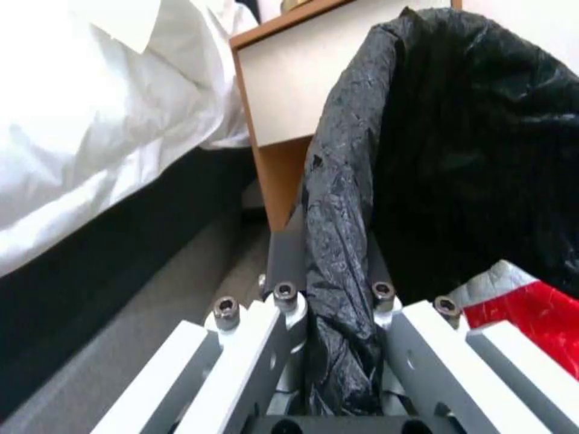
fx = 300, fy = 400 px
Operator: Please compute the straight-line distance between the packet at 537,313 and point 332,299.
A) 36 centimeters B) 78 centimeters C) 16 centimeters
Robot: C
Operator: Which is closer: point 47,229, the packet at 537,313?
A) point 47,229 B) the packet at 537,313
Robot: B
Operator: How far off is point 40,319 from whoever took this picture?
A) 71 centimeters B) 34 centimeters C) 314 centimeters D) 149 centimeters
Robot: B
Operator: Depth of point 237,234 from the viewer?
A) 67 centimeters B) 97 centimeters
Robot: B
